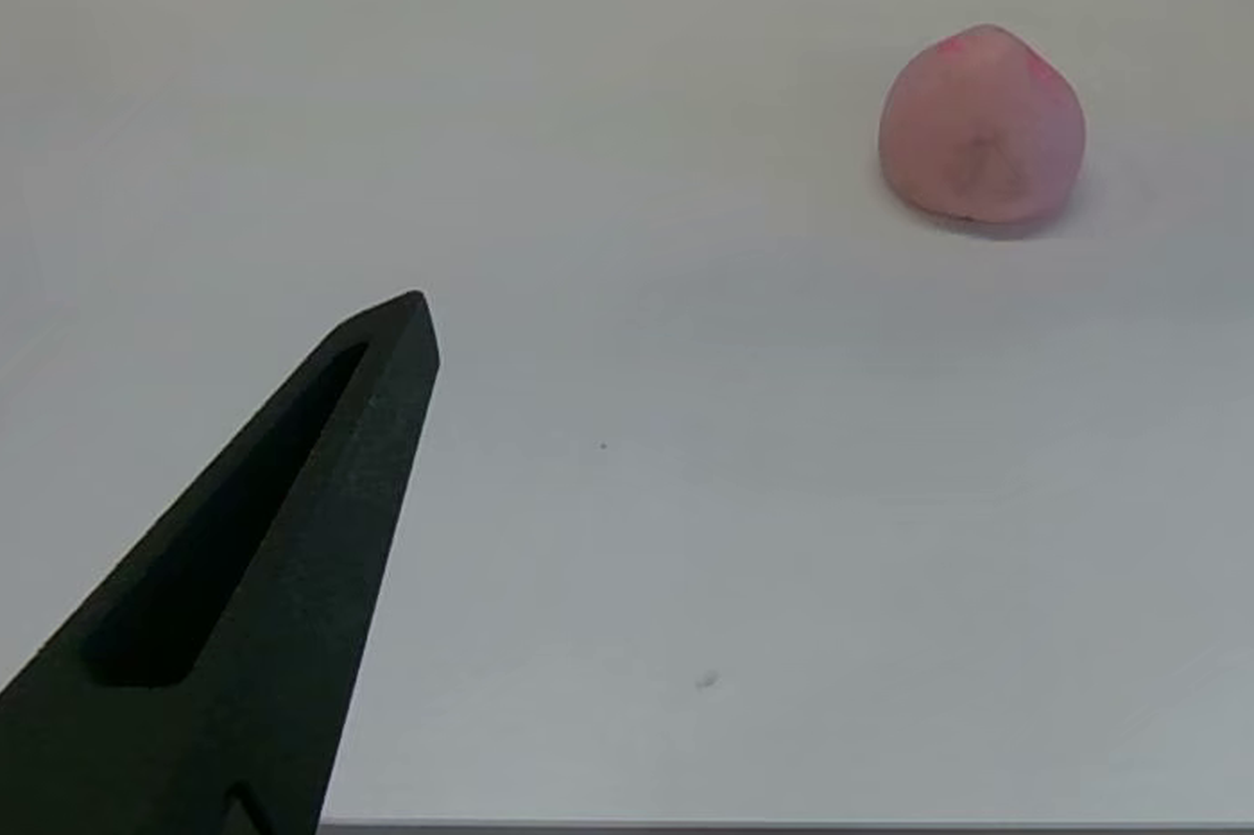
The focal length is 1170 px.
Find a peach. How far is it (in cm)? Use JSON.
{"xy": [984, 126], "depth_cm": 36.5}
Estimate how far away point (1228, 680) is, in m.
0.279
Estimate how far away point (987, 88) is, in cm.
36.3
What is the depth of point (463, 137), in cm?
40.2
